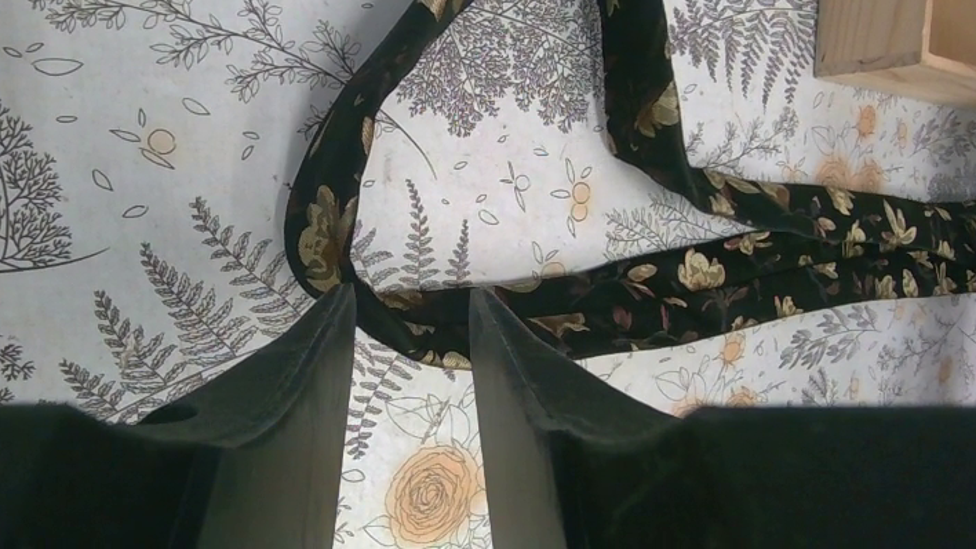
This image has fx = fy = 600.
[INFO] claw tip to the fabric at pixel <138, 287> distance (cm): 8.3
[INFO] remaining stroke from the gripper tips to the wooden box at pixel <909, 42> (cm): 17.0
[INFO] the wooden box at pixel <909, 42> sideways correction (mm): 239 right
